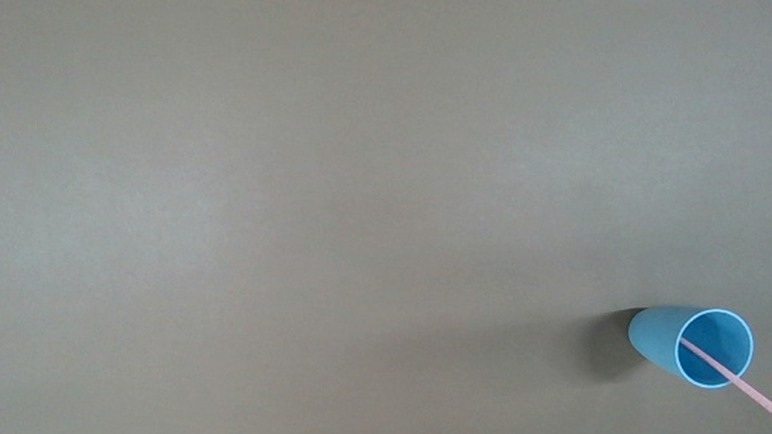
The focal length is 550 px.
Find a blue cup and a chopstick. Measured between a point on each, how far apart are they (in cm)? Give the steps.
Blue cup: at (655, 336), depth ~ 57.3 cm
Chopstick: at (744, 385), depth ~ 48.7 cm
Offset in the image plane ~ 4.7 cm
Depth offset = 57.3 - 48.7 = 8.6 cm
Straight-line distance = sqrt(offset in the image plane**2 + depth offset**2) = sqrt(4.7**2 + 8.6**2) = 9.8 cm
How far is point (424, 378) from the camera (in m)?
0.63
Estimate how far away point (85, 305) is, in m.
0.61
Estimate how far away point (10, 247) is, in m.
0.61
